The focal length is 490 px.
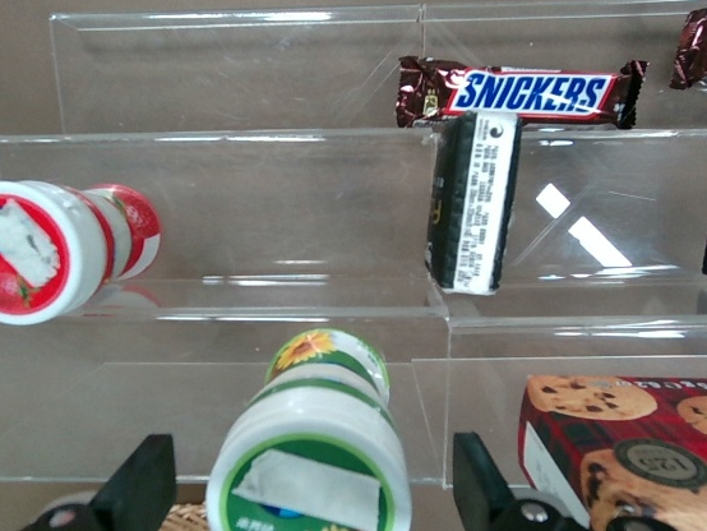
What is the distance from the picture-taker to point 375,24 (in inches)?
12.76

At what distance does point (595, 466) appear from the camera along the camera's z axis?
145 millimetres

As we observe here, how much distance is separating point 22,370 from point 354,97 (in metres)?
0.247

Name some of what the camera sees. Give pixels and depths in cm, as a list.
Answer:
- green gum (309, 475): 12.5 cm
- red-lidded canister (41, 248): 17.9 cm
- cookie box (637, 447): 15.2 cm

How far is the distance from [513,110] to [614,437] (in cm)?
19.3

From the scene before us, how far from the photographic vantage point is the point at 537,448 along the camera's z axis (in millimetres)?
183

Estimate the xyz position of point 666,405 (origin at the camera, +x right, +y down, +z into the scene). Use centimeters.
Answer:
(11.4, 5.1, 17.8)

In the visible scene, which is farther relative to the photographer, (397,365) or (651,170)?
(651,170)

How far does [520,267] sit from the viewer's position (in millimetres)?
340

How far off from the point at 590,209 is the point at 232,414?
0.851 ft

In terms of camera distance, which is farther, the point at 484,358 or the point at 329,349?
the point at 484,358

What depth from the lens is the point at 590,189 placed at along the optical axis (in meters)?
0.323

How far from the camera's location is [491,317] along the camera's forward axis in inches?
8.31

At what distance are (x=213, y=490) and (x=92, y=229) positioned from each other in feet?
0.385

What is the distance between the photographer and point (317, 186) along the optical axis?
0.335 meters

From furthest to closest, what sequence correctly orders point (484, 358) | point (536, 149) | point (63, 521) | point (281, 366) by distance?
point (536, 149), point (484, 358), point (281, 366), point (63, 521)

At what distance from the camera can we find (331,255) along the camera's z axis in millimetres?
343

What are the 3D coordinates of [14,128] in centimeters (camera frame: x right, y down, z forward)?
(-23.7, -9.6, 33.8)
